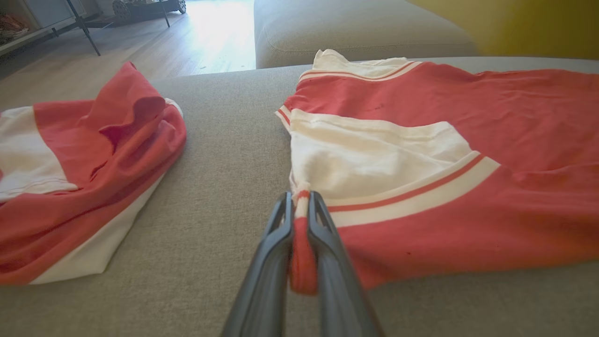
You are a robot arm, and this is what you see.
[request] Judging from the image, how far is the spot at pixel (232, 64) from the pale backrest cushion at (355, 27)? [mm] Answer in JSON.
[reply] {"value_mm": 858}
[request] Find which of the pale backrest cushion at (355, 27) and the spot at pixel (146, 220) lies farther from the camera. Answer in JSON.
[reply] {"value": "pale backrest cushion at (355, 27)"}
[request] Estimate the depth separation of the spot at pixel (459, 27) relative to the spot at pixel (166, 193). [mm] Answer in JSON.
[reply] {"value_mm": 438}
